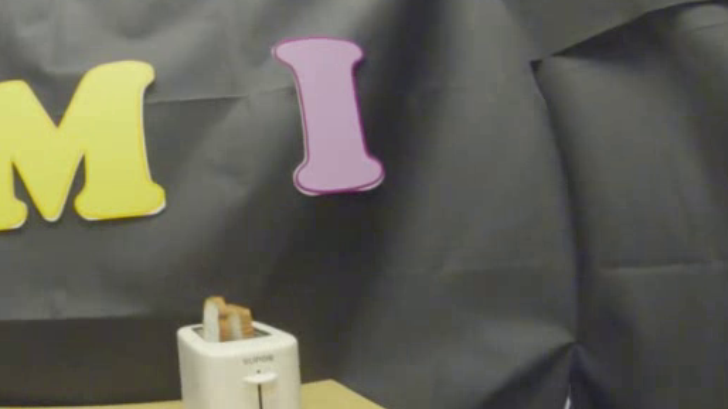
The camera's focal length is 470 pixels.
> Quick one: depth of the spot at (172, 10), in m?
~0.762 meters
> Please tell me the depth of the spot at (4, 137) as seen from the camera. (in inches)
~23.8 inches
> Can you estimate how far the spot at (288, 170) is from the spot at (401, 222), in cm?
~20.9 centimeters
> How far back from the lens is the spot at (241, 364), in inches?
~17.4 inches
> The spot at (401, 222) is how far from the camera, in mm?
~758 millimeters
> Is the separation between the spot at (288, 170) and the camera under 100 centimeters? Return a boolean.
true
